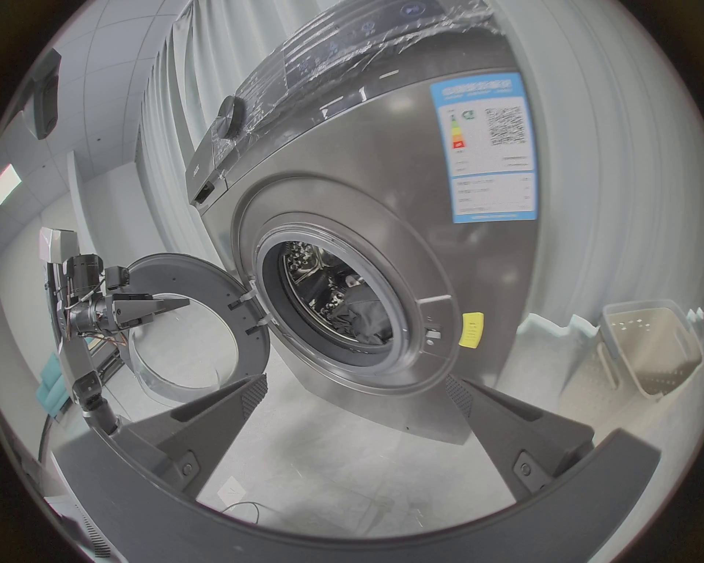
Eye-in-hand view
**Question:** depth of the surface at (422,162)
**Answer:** I'd say 12.5 cm.

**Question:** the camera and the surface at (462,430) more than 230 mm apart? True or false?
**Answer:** true

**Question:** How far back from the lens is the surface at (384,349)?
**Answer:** Roughly 37.3 cm.

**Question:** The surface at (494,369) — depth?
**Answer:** Depth: 19.1 cm.

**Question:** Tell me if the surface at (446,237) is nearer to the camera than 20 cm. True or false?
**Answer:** true

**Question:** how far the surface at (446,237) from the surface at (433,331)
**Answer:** About 12.3 cm.

